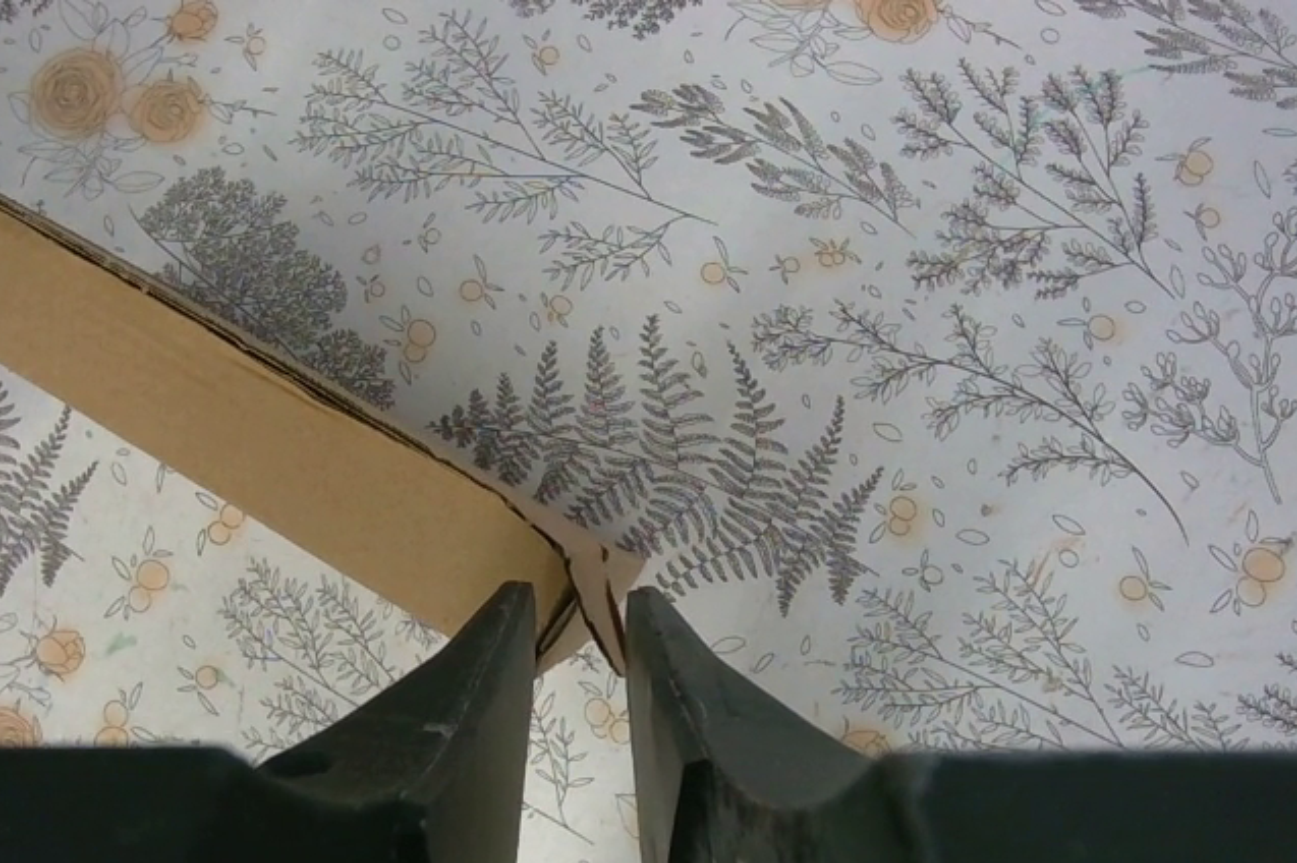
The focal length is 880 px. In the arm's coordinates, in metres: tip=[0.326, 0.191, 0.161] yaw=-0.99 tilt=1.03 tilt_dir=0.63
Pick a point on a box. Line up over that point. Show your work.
Box: at (62, 310)
Where the gripper would land: (589, 610)
Gap right in the image ≈ -0.113 m
Gap up in the image ≈ 0.066 m
Image right, in the arm's axes = (cos(yaw), sin(yaw)) = (cos(-0.99), sin(-0.99)) = (0.549, -0.836)
Image up, in the arm's axes = (-sin(yaw), cos(yaw)) = (0.836, 0.549)
Move = gap right · image right + gap up · image up = -0.113 · (0.549, -0.836) + 0.066 · (0.836, 0.549) = (-0.007, 0.131) m
Goal = tip + move = (0.326, 0.191) + (-0.007, 0.131) = (0.319, 0.322) m
Distance to move = √((-0.007)² + 0.131²) = 0.131 m
Already lined up (within 0.02 m)? 0.131 ≥ 0.02, so no
